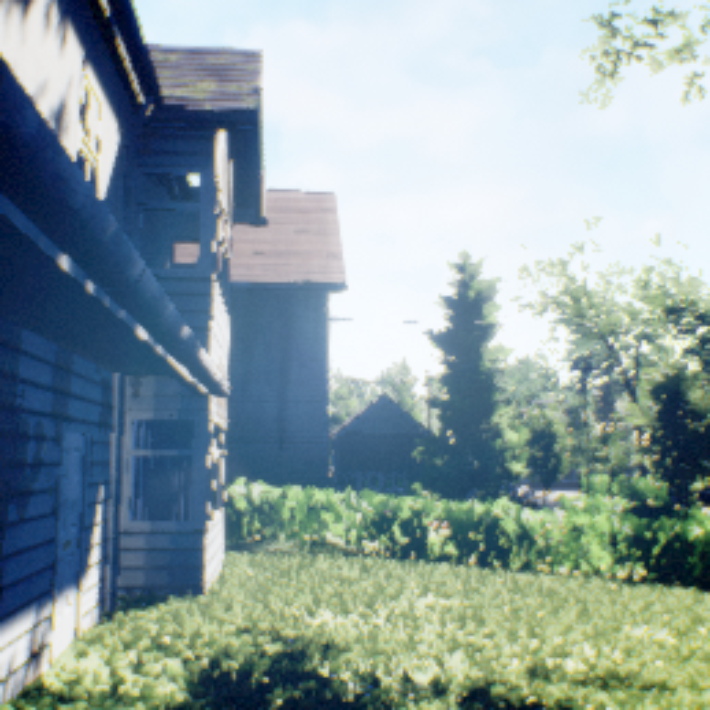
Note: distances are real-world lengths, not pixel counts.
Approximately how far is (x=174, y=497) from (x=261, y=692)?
214 inches

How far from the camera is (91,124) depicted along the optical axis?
10015 mm

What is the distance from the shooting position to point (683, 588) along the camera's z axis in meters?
21.0

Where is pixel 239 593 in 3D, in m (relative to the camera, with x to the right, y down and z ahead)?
(-1.60, 3.30, 12.26)

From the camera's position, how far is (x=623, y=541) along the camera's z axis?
21.7 m

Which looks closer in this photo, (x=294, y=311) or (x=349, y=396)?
(x=294, y=311)

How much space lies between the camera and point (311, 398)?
25.3m

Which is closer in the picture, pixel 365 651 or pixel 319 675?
pixel 319 675

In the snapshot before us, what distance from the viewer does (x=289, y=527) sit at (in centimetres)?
2097

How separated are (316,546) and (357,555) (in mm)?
1025

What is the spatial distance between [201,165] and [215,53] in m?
3.23

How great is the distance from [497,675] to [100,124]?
7.38 meters

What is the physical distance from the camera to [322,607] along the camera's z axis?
40.2ft

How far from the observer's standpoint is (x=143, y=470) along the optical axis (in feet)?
40.3

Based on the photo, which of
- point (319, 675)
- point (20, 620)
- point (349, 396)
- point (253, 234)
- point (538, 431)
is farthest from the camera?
point (349, 396)

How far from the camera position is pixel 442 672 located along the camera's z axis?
9.24m

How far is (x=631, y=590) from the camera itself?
18765 mm

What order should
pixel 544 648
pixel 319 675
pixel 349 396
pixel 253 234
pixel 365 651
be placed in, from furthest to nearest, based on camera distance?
1. pixel 349 396
2. pixel 253 234
3. pixel 544 648
4. pixel 365 651
5. pixel 319 675

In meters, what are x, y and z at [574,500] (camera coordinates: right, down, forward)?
(8.93, 5.91, 36.00)

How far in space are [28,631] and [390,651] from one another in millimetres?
3997

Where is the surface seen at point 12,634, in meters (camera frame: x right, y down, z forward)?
(-2.75, 2.24, 7.10)

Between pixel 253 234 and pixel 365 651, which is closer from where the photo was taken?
pixel 365 651

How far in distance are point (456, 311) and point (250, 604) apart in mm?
37955
